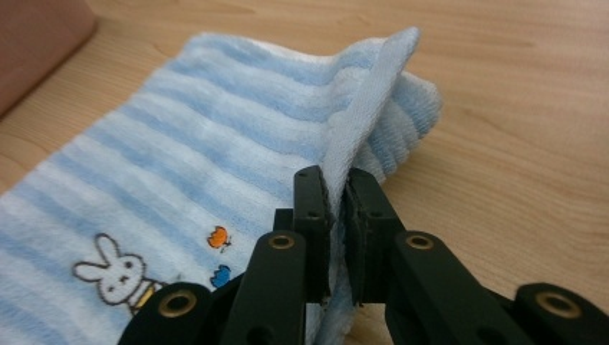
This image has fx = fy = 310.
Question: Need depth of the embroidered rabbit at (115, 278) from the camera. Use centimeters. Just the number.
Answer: 10.1

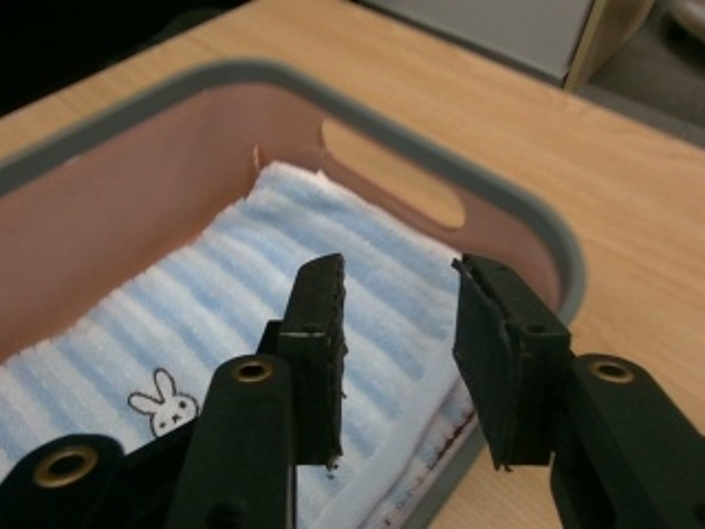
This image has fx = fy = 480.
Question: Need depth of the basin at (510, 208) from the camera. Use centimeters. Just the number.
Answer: 17.0

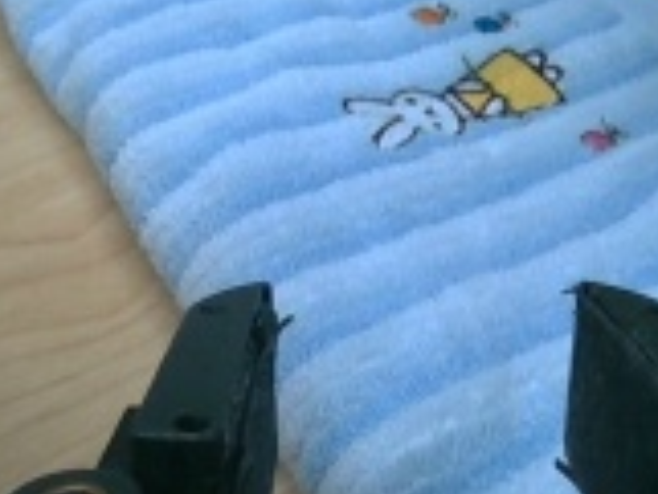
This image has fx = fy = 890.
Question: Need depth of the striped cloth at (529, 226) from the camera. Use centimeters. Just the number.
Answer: 19.0

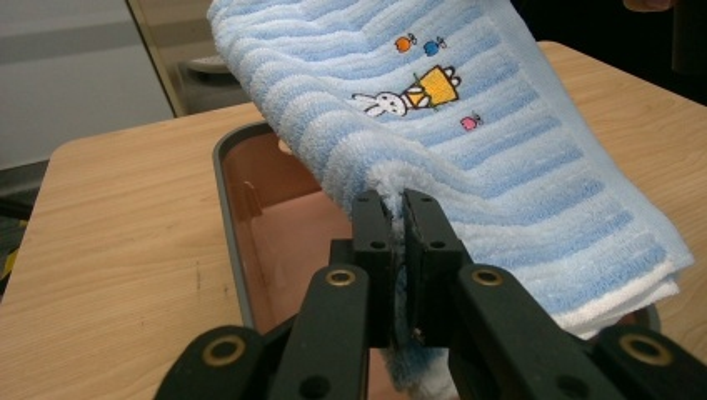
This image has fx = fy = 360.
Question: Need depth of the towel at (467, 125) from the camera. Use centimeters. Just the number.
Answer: 17.9

